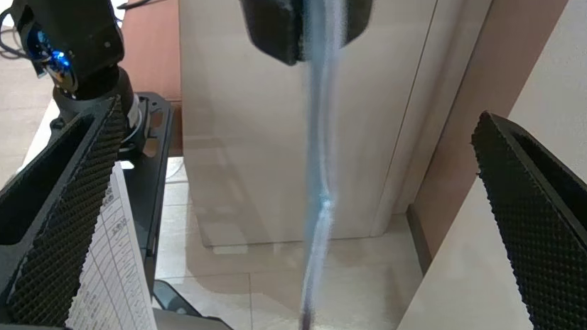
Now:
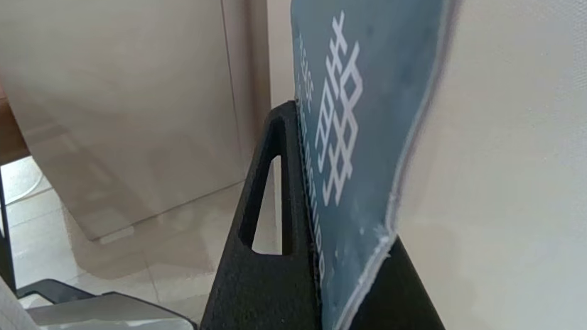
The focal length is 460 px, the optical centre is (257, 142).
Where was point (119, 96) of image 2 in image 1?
[282, 128]
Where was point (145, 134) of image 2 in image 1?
[292, 168]
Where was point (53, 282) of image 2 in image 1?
[166, 286]
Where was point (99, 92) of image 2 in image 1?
[265, 119]
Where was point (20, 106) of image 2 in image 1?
[190, 113]
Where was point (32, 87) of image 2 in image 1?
[207, 99]
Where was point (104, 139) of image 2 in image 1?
[253, 162]
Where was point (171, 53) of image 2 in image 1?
[349, 101]
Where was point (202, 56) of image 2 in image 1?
[379, 111]
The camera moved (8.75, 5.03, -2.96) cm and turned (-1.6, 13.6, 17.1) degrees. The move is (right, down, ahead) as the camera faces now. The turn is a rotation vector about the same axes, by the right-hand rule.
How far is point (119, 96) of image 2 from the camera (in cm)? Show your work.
In image 1: (282, 128)
Lens distortion: small
Corrected for the turn = (282, 128) rotated by (1.6, -13.6, -17.1) degrees = (166, 125)
Disparity in x = 166 - 119 = 47 px
Pixels from centre = 166 - 257 = -91 px
Depth = (focal length * move right - pixels from centre * move ahead) / disparity = (460 * 8.75 - (-91) * (-2.96)) / 47 = (4025 - 269.36) / 47 = 3755.64 / 47 = 79.9 cm
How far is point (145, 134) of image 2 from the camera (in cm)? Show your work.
In image 1: (292, 168)
Lens distortion: small
Corrected for the turn = (292, 168) rotated by (1.6, -13.6, -17.1) degrees = (188, 160)
Disparity in x = 188 - 145 = 43 px
Pixels from centre = 188 - 257 = -69 px
Depth = (focal length * move right - pixels from centre * move ahead) / disparity = (460 * 8.75 - (-69) * (-2.96)) / 43 = (4025 - 204.24) / 43 = 3820.76 / 43 = 88.9 cm
